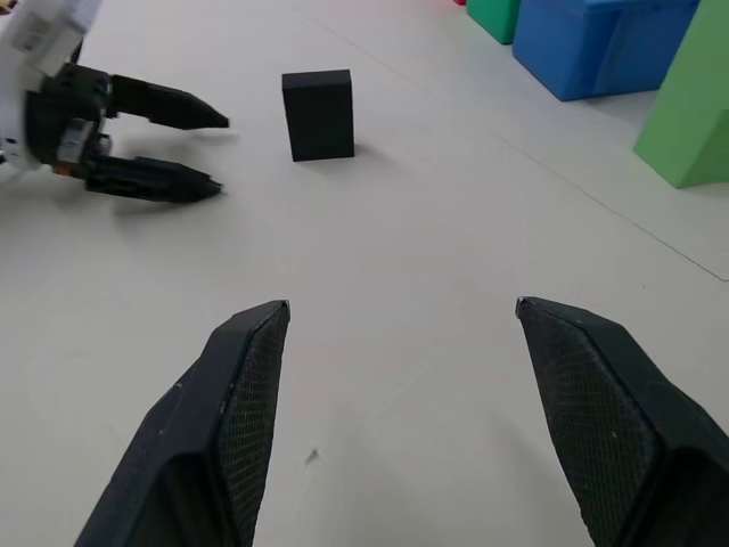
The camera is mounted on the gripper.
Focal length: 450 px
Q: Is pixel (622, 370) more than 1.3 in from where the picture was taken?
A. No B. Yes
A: B
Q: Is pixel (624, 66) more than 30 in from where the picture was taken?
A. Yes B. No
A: B
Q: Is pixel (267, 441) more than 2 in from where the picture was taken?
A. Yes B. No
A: A
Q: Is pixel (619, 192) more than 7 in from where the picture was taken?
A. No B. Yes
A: B
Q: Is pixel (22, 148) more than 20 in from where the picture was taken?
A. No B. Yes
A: A
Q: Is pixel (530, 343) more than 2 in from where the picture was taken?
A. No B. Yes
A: B
